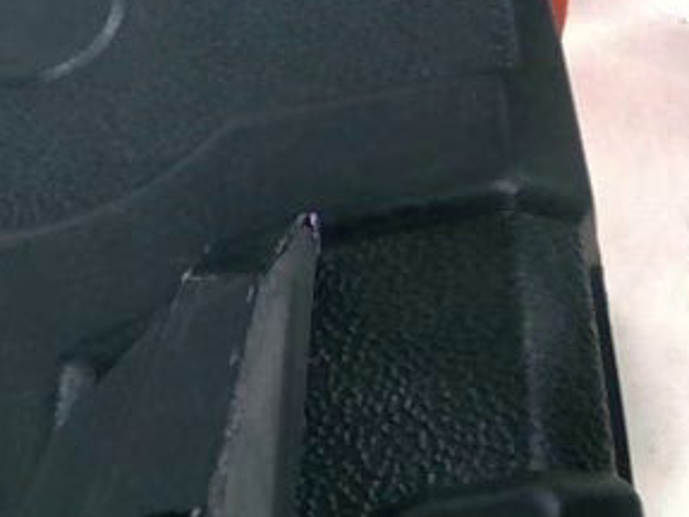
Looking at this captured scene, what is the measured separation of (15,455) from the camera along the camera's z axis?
0.103 m

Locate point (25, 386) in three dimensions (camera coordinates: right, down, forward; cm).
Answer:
(-3.4, 1.4, 10.6)

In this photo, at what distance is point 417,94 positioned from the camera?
11.3cm

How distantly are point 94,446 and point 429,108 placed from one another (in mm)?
60

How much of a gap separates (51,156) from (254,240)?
34 mm

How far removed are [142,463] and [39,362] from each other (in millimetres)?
44

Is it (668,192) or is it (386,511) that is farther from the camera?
(668,192)

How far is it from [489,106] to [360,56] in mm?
18

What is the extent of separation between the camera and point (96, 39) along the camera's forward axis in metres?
0.125

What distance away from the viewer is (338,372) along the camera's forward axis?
10.2 cm

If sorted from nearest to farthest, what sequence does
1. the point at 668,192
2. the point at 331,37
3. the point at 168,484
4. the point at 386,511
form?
the point at 168,484
the point at 386,511
the point at 331,37
the point at 668,192

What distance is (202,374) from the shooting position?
7.4 centimetres

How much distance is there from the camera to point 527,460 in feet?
0.312

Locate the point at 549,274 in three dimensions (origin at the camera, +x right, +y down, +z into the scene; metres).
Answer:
(0.023, 0.002, 0.104)

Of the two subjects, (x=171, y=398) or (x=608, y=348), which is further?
(x=608, y=348)

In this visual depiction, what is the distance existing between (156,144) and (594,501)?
0.213ft

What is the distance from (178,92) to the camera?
12.0 cm

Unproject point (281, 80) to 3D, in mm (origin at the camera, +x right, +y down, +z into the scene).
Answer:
(-8, -22, 118)

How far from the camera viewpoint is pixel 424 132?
4.36 inches

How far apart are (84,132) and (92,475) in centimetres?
6.2

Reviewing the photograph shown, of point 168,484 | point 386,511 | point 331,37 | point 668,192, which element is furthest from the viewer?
point 668,192

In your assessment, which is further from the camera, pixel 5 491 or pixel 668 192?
pixel 668 192

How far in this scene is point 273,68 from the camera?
0.119m
